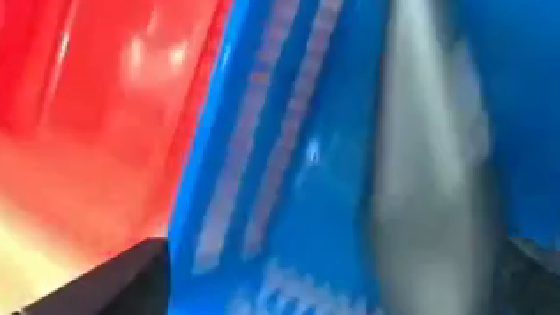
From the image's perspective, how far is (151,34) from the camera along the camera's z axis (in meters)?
0.23

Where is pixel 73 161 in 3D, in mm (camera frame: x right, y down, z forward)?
(-89, 2, 250)

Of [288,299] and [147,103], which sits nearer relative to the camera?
[288,299]

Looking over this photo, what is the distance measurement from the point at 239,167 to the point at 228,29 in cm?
4.4

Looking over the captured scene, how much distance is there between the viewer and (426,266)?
166 millimetres

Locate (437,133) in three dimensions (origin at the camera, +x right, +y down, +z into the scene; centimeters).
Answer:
(4.4, -0.7, 16.0)

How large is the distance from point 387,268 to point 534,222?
0.05 meters

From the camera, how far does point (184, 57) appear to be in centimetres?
22.6

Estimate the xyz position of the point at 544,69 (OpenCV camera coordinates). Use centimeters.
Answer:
(8.1, -2.7, 17.2)

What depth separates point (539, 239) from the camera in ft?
0.58

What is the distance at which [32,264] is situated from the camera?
0.919 ft

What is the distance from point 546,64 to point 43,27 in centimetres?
19.5

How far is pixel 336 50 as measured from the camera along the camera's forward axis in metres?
0.20

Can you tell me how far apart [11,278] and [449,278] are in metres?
0.22

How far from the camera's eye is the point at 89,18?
244 mm

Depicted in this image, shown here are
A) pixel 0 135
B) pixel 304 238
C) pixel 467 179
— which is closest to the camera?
pixel 467 179

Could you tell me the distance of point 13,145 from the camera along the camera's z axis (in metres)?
0.26

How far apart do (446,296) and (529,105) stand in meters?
0.06

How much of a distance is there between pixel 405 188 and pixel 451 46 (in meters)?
0.04

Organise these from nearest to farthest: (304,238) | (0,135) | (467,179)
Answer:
(467,179)
(304,238)
(0,135)

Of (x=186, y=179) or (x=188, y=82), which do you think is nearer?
(x=186, y=179)

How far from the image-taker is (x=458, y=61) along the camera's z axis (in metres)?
0.17
